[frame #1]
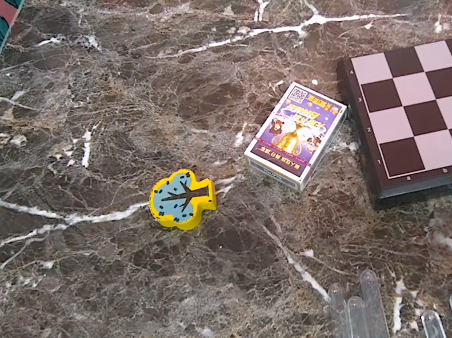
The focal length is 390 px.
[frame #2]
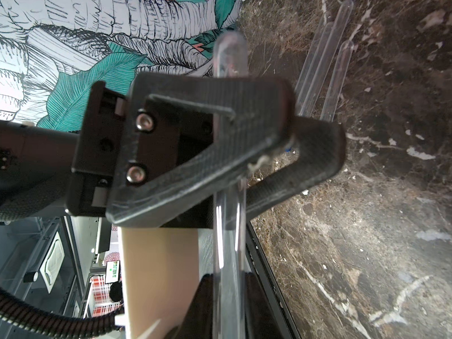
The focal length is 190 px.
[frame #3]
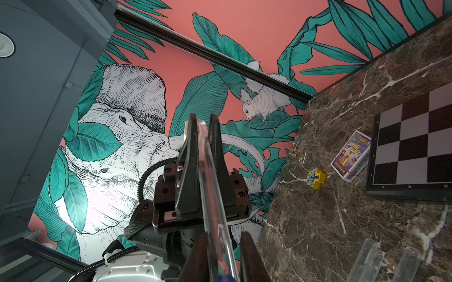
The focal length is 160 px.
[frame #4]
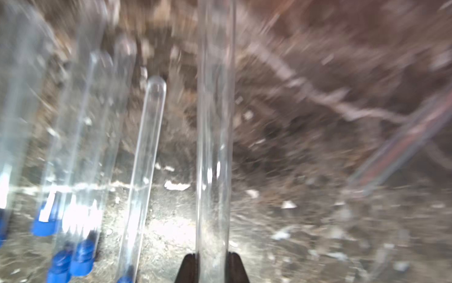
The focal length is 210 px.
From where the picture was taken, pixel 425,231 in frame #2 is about 151 mm away.
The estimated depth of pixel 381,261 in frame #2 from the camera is 176 mm.
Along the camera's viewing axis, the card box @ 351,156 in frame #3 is 327 mm out.
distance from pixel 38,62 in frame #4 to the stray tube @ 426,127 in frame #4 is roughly 290 mm
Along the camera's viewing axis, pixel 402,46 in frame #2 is 177 mm out.
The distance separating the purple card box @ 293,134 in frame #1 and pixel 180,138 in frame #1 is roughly 114 mm.
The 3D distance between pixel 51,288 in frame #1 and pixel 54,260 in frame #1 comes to 22 mm.
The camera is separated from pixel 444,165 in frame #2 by 145 mm.
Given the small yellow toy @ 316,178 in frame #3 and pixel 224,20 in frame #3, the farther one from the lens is pixel 224,20 in frame #3.
